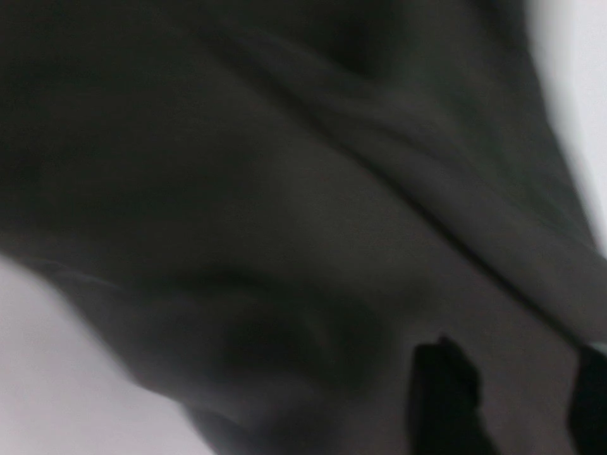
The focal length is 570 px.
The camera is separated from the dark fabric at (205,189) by 19cm.
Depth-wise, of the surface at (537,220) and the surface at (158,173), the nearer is the surface at (158,173).
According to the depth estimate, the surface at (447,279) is 22cm from the camera.
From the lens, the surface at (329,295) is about 20cm away.
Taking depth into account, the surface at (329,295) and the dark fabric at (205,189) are 6cm apart.
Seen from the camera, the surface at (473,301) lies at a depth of 22cm.
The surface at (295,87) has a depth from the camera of 21cm.
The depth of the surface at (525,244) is 23cm.
